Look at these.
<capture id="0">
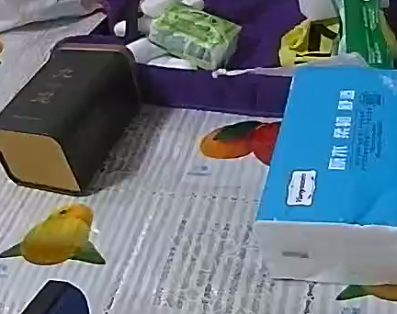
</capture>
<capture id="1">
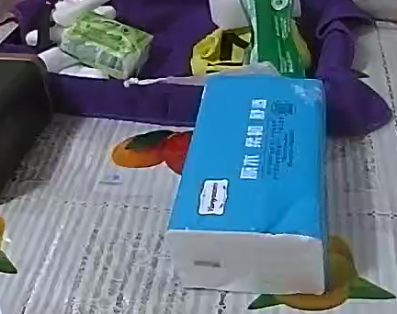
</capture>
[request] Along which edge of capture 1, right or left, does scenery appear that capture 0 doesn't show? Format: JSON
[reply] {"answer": "right"}
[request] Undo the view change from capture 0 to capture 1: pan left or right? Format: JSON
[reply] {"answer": "left"}
